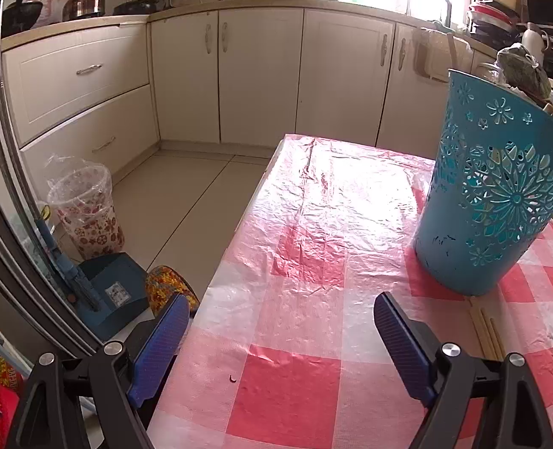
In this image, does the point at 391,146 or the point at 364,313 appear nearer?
the point at 364,313

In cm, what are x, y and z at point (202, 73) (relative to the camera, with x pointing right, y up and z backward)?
(-34.5, 69.9, -103.4)

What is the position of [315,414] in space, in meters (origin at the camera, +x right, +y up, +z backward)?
(0.020, -0.100, -0.111)

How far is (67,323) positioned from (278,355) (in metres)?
0.429

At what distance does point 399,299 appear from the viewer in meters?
0.174

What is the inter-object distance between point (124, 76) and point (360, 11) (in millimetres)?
1043

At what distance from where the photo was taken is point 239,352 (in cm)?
13.7

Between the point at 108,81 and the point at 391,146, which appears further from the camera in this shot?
the point at 391,146

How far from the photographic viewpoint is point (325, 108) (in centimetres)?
104.4

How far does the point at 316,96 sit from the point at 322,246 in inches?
39.06

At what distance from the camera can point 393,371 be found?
0.426ft

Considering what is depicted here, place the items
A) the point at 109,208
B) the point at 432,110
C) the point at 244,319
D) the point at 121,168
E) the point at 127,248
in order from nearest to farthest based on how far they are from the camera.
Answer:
the point at 244,319 → the point at 109,208 → the point at 127,248 → the point at 432,110 → the point at 121,168

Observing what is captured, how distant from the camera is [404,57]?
81.1 centimetres

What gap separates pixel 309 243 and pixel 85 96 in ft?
3.454

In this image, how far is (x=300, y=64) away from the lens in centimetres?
94.0

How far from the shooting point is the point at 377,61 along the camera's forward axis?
856mm

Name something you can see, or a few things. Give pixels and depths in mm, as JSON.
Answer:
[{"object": "teal perforated basket", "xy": [494, 190], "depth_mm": 122}, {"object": "lined bin", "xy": [85, 212], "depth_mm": 588}, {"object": "blue dustpan", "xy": [111, 293], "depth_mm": 627}, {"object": "pink checked table", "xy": [303, 245], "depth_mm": 211}]

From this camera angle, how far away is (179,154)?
131.1 centimetres
